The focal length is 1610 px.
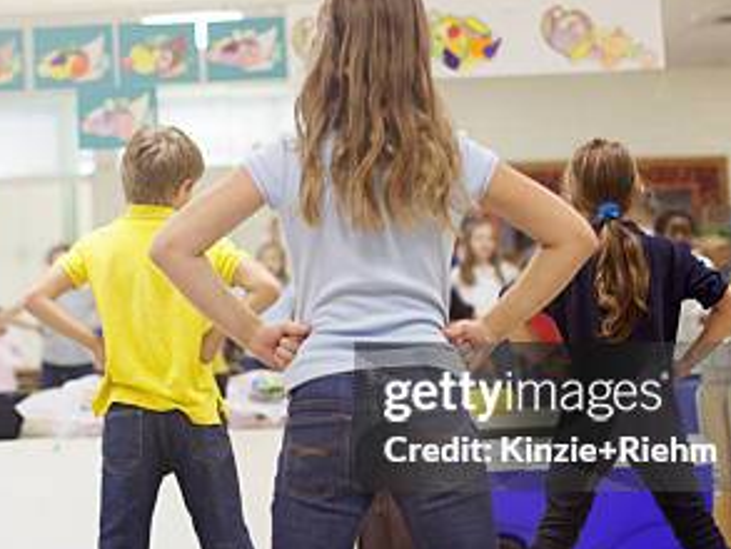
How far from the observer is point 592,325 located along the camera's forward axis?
4.31m

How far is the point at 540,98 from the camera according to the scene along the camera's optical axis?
11675 mm

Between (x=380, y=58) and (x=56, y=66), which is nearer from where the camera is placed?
(x=380, y=58)

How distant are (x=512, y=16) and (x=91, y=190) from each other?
3240 mm

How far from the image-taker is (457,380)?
2647 mm

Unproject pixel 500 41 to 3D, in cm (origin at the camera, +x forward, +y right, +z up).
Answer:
(776, 64, 111)

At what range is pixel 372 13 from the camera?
2.64 meters

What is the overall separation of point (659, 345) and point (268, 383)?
2674mm

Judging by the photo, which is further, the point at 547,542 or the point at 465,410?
the point at 547,542

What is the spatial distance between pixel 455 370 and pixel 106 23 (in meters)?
5.41

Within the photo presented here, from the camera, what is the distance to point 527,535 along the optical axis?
20.2 feet

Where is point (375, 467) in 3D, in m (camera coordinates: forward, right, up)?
(2.50, 0.01, -0.30)

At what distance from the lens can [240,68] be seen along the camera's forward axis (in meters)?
7.69

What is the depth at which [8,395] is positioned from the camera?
22.7ft

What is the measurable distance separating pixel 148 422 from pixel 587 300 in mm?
1213

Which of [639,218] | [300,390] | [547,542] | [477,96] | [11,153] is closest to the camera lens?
[300,390]

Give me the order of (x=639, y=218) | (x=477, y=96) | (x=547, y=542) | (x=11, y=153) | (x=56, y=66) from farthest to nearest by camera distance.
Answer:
(x=477, y=96), (x=11, y=153), (x=56, y=66), (x=639, y=218), (x=547, y=542)

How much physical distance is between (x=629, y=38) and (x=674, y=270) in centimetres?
362

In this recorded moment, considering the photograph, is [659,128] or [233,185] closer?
[233,185]

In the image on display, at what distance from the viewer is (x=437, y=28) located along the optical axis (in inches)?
304

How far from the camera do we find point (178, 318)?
3.97 meters

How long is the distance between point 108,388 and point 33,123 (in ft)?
19.7

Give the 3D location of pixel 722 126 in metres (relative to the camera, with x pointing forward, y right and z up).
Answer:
(11.98, 2.58, 1.08)
